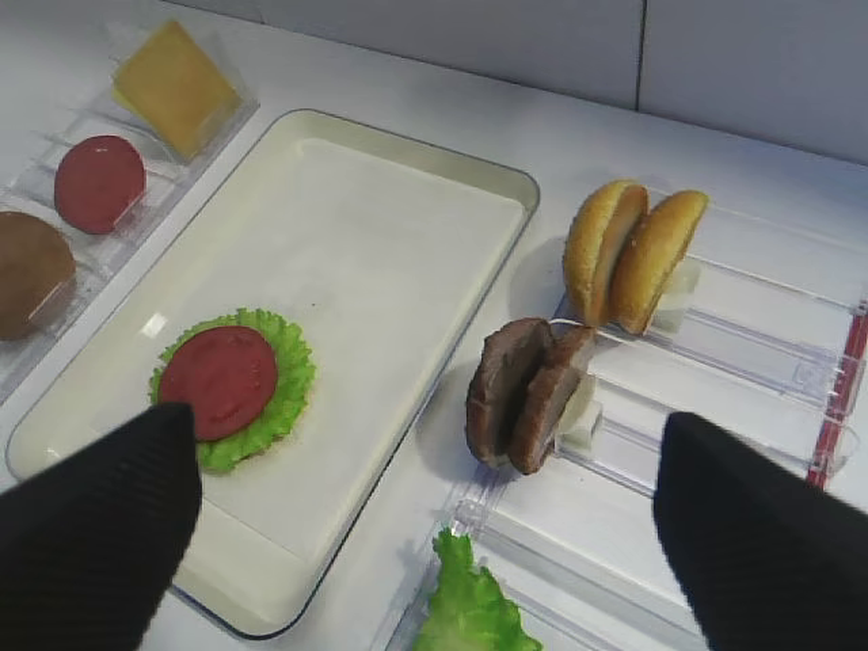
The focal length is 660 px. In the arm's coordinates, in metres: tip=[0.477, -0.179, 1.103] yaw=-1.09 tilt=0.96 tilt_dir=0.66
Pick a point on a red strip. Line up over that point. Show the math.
Red strip: pixel (827, 453)
Where the gripper would land: (569, 630)
Error right in the picture ≈ 0.158 m
Error up in the picture ≈ 0.090 m
Picture right, in the arm's axes = (cos(yaw), sin(yaw)) = (cos(-1.09), sin(-1.09)) = (0.462, -0.887)
Picture up, in the arm's axes = (-sin(yaw), cos(yaw)) = (0.887, 0.462)
Move = error right × picture right + error up × picture up = 0.158 × (0.462, -0.887) + 0.090 × (0.887, 0.462) = (0.153, -0.099) m
Target = tip + move = (0.477, -0.179) + (0.153, -0.099) = (0.630, -0.278) m
Length of the move = √(0.153² + (-0.099)²) = 0.182 m
Lined up before the move (within 0.02 m)? 0.182 ≥ 0.02, so no
